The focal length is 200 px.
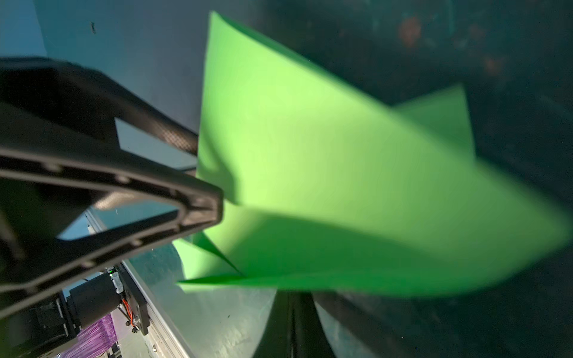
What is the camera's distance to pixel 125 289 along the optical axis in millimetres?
341

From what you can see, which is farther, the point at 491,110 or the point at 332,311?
the point at 332,311

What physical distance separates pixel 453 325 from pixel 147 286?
1.136 ft

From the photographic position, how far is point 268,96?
2.68 inches

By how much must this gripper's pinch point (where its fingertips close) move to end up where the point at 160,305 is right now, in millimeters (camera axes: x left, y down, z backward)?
(161, 114, -161)

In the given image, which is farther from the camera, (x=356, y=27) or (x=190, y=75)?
(x=190, y=75)

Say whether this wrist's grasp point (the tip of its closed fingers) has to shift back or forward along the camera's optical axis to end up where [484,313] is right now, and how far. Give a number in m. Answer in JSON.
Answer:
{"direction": "back", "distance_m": 0.038}

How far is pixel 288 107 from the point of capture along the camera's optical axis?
0.066 metres

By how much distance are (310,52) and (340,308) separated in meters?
0.095

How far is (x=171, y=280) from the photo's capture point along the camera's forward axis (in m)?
0.211

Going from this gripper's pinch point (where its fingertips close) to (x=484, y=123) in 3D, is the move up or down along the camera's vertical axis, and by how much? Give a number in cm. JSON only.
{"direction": "up", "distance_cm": 6.0}

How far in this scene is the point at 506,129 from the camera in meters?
0.046

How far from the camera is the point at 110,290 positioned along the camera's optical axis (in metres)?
0.343

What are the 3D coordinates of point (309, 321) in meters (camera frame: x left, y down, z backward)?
(-0.007, 0.047, -0.065)

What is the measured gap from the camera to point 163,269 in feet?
0.719

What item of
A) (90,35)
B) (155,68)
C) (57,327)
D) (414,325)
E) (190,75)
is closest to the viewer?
(414,325)

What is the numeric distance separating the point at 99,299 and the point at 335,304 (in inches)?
17.15

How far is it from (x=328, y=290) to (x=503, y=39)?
0.302ft

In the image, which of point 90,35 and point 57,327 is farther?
point 57,327

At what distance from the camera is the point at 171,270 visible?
20.3cm

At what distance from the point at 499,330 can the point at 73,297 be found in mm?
495

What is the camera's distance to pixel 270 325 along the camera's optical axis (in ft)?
0.211

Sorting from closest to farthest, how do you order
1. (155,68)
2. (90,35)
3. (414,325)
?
(414,325)
(155,68)
(90,35)

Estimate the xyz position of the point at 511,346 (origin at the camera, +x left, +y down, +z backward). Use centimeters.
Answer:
(-6.0, 4.5, -5.4)

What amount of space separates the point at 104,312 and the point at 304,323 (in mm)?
446

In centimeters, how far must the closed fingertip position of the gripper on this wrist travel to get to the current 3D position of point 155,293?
26.1

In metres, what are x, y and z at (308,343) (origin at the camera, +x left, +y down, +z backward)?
(-0.006, 0.048, -0.058)
